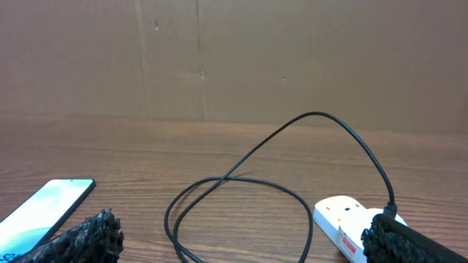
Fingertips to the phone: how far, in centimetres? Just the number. 37
